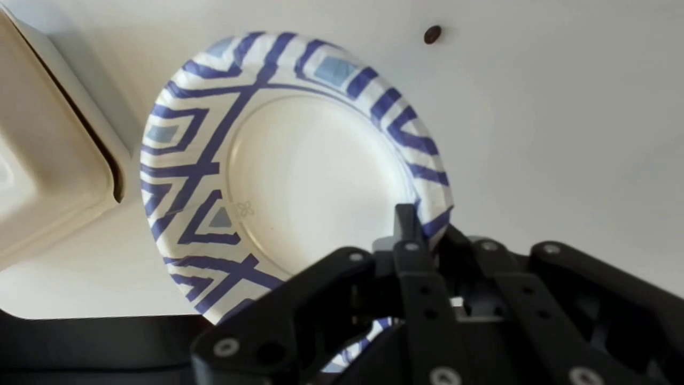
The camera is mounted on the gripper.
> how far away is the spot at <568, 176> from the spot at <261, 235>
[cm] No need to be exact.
~21 cm
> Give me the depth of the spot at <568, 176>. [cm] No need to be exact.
~27 cm
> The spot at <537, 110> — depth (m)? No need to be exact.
~0.26 m
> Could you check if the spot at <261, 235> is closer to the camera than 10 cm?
No
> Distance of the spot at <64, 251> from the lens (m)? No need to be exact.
~0.35 m
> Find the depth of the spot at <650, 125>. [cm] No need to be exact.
~25 cm
